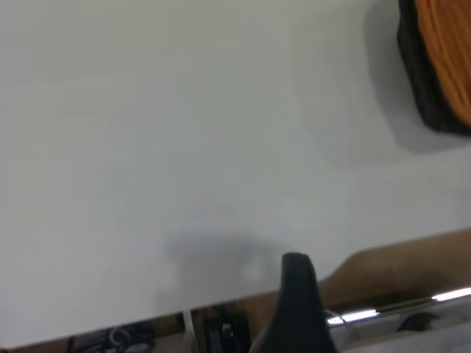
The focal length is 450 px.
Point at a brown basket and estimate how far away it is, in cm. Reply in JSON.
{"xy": [438, 117], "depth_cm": 47.1}
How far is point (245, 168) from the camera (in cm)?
55.2
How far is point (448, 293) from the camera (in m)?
1.43
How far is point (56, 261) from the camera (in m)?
0.54
